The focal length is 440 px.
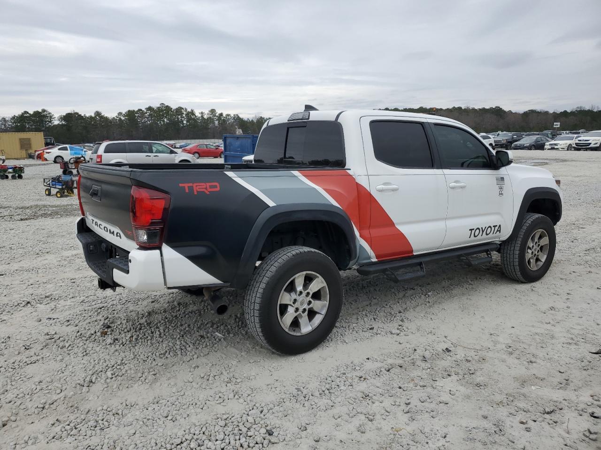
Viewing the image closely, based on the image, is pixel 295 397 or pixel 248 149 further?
pixel 248 149

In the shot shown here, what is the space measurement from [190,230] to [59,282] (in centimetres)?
317

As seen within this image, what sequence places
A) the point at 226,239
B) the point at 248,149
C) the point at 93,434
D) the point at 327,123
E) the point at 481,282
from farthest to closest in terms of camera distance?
the point at 248,149 > the point at 481,282 > the point at 327,123 > the point at 226,239 > the point at 93,434

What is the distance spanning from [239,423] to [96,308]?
8.18ft

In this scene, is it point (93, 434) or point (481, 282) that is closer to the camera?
point (93, 434)

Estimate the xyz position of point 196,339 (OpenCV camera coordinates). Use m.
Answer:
(-0.90, 1.00, 3.81)

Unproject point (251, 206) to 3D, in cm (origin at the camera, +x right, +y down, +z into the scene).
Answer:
(-35, -14, 317)

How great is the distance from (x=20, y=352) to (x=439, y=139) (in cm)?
424

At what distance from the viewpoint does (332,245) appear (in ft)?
12.8

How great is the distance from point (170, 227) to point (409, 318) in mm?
2470

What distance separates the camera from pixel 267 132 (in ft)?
15.8

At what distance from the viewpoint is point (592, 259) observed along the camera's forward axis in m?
5.95

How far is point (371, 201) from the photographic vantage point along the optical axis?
378 cm

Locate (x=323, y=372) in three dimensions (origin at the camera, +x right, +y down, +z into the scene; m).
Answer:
(0.17, 1.10, 3.27)

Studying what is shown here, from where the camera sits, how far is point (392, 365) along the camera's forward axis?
3.33m

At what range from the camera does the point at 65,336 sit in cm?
383

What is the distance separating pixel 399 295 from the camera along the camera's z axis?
4.82 meters

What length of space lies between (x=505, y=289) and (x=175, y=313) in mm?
3614

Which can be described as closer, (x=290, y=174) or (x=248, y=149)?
(x=290, y=174)

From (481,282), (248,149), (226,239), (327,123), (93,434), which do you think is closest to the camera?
(93,434)

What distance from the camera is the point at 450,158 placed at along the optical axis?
176 inches

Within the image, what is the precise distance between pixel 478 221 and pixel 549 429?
7.87ft

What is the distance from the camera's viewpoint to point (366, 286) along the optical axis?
16.7 ft
